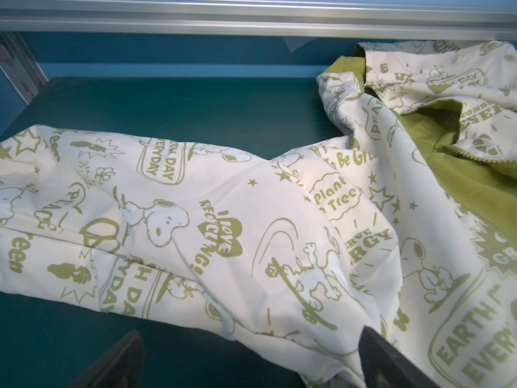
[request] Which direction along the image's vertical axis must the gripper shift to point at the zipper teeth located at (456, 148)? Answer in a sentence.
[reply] For the fingers to point right at the zipper teeth located at (456, 148), the wrist-cam view says move up.
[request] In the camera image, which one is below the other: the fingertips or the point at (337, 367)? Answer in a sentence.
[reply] The point at (337, 367) appears below the fingertips in the camera image.
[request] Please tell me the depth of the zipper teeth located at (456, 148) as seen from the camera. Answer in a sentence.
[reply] The camera is separated from the zipper teeth located at (456, 148) by 23 cm.
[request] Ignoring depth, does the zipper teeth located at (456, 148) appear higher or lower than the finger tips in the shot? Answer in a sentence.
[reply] In the shot, the zipper teeth located at (456, 148) appears higher than the finger tips.
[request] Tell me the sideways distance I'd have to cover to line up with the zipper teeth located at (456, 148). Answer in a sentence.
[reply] The off-center distance of the zipper teeth located at (456, 148) from the gripper centerline is 23 cm to the right.
